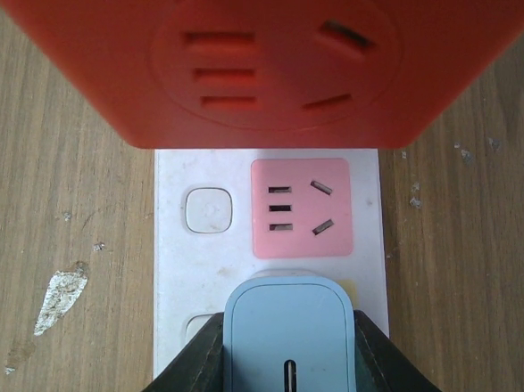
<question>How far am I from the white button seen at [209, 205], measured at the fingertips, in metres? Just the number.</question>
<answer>0.048</answer>
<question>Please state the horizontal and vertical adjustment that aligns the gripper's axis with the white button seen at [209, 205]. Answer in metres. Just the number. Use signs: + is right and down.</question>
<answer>[-0.026, -0.023]</answer>
